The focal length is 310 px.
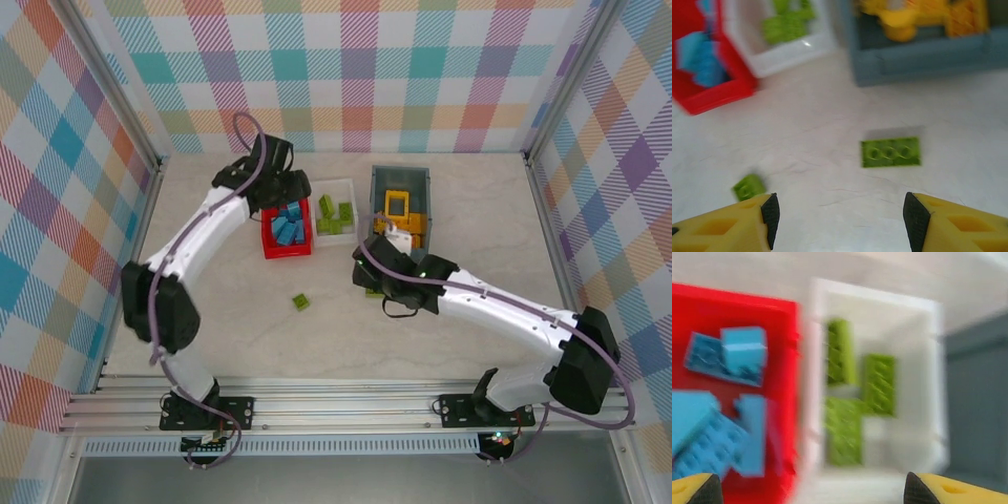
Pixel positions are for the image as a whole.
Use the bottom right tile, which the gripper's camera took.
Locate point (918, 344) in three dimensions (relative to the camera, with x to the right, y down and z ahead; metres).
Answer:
(0.072, -0.032, 0.299)

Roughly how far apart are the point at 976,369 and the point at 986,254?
21.4 centimetres

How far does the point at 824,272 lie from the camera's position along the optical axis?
1.117 feet

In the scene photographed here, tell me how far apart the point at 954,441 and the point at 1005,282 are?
263 millimetres

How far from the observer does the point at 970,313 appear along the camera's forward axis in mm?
417

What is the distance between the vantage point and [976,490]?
79 millimetres

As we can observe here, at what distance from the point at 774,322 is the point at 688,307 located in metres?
0.06

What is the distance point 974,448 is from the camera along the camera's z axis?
30.1 cm

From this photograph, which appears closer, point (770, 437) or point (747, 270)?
point (770, 437)

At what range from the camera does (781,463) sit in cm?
22.1

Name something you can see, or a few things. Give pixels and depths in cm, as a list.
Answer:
- white bin (876,295): 26.9 cm
- red bin (712,291): 21.3 cm

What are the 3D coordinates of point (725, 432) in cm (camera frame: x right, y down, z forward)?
(-8.7, 4.1, 22.9)

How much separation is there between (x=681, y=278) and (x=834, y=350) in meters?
0.16

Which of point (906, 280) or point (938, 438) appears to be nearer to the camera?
point (938, 438)

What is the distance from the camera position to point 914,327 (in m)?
0.30

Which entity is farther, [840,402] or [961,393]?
[961,393]

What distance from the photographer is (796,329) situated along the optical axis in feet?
0.77

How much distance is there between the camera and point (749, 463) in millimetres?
247
